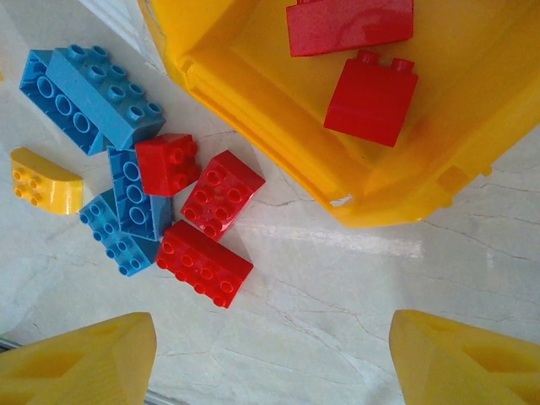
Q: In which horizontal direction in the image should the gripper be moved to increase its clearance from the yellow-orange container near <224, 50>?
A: Right.
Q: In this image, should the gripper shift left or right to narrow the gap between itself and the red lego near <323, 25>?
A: Right.
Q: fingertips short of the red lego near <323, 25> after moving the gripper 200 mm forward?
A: Nope.
